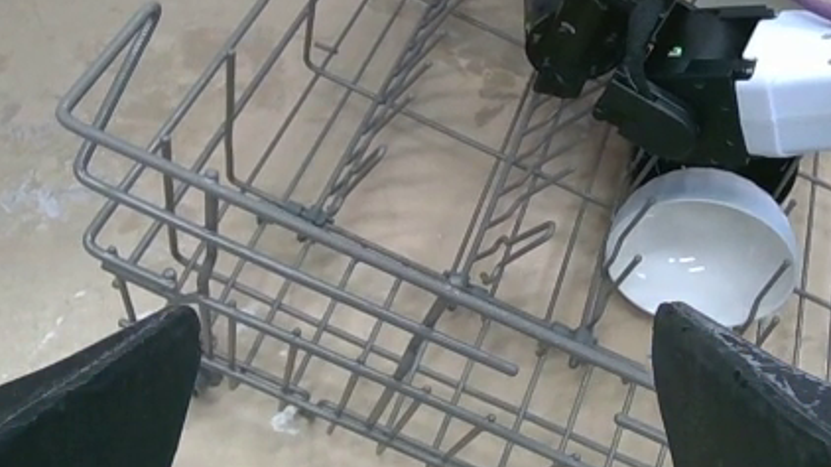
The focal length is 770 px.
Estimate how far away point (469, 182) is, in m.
0.570
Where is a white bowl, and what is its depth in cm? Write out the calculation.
Position in the image: (713, 235)
Endpoints: (612, 231), (799, 259)
Size in the image = sqrt((799 - 612)^2 + (259 - 231)^2) = 189 px
Real size: about 11.3 cm
Distance from the camera = focal length * real size / size in the image = 770 * 11.3 / 189 = 46.0 cm
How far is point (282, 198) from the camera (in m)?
0.525
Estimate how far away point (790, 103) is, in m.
0.372
